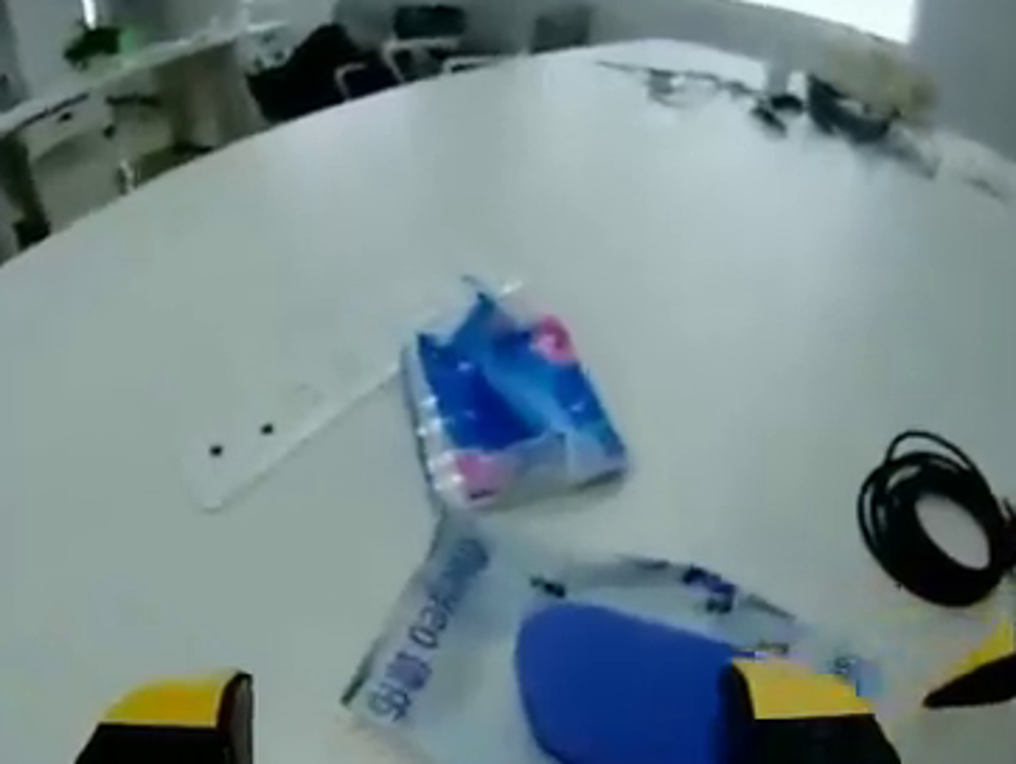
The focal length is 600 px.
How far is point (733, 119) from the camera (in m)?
0.811
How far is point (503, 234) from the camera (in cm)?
50.8
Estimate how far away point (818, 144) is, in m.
0.749
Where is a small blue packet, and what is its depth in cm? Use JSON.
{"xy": [509, 417], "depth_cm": 30.6}
